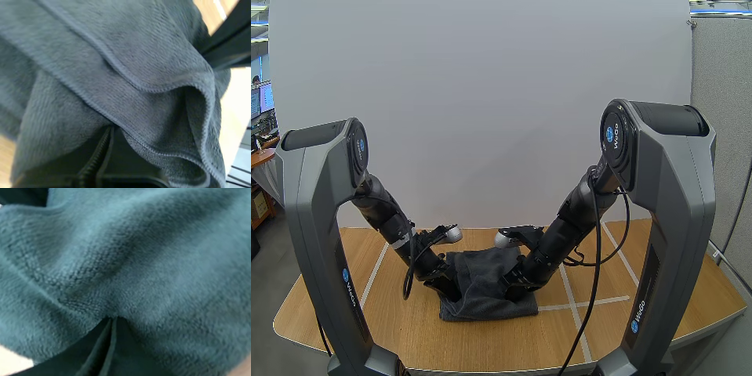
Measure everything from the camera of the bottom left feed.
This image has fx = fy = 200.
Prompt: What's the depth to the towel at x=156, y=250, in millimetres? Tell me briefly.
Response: The towel at x=156, y=250 sits 110 millimetres from the camera.

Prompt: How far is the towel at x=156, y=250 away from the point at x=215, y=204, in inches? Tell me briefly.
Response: The real-world distance between the towel at x=156, y=250 and the point at x=215, y=204 is approximately 1.4 inches.

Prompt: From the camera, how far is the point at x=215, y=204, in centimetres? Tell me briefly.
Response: Looking through the camera, the point at x=215, y=204 is about 9.4 centimetres away.

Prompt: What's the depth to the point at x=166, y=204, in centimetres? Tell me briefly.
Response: Seen from the camera, the point at x=166, y=204 lies at a depth of 9.8 centimetres.

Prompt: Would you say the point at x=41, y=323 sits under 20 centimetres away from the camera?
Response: Yes.

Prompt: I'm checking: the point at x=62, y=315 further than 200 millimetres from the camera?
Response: No.

